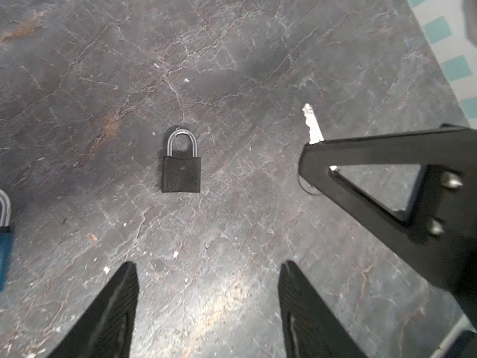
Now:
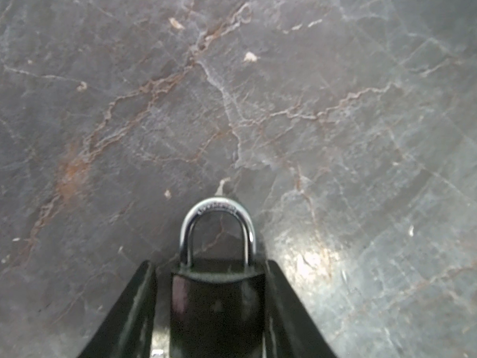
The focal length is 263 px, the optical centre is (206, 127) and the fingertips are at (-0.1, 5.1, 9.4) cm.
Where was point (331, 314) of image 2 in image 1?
[222, 183]
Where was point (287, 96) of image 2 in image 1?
[201, 96]
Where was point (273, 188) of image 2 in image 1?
[197, 131]
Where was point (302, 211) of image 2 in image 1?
[209, 140]
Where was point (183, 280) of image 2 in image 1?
[169, 158]
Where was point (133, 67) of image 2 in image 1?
[138, 81]
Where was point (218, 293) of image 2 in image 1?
[183, 163]
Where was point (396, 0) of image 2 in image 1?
[238, 64]
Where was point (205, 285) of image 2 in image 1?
[178, 159]
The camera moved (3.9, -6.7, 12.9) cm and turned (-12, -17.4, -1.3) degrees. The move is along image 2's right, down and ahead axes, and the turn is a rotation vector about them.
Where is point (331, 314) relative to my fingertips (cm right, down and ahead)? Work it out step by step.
In image 1: (222, 183)
Lens distortion: small
Corrected for the turn = (222, 183) rotated by (12, 17.4, 1.3) degrees = (304, 130)
Shift in y = 130 - 314 = -184 px
Pixels from centre = 130 - 127 = 3 px
Depth = (focal length * move down - pixels from centre * move ahead) / shift = (263 * (-6.7) - 3 * 12.9) / (-184) = (-1762.1 - 38.7) / (-184) = -1800.8 / (-184) = 9.8 cm
Right of the camera: about 4.7 cm
Down from the camera: about 6.5 cm
Offset = (right, down, depth) - fingertips = (4.7, 6.5, 9.8) - (-0.1, 5.1, 9.4) = (4.8, 1.4, 0.4) cm
Would closing now pinch that exact spot? maybe
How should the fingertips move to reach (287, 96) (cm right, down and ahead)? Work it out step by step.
In image 1: (201, 96)
Lens distortion: small
Corrected for the turn = (201, 96) rotated by (12, 17.4, 1.3) degrees = (287, 36)
Shift in y = 36 - 96 = -60 px
Pixels from centre = 36 - 127 = -91 px
Depth = (focal length * move down - pixels from centre * move ahead) / shift = (263 * (-6.7) - (-91) * 12.9) / (-60) = (-1762.1 - (-1173.9)) / (-60) = -588.2 / (-60) = 9.8 cm
Right of the camera = (x - centre x) * depth / focal length = (287 - 206) * 9.8 / 263 = 3.0 cm
Down from the camera = (y - centre y) * depth / focal length = (96 - 127) * 9.8 / 263 = -1.2 cm
Offset = (right, down, depth) - fingertips = (3.0, -1.2, 9.8) - (-0.1, 5.1, 9.4) = (3.1, -6.3, 0.4) cm
Would closing now pinch that exact spot? no
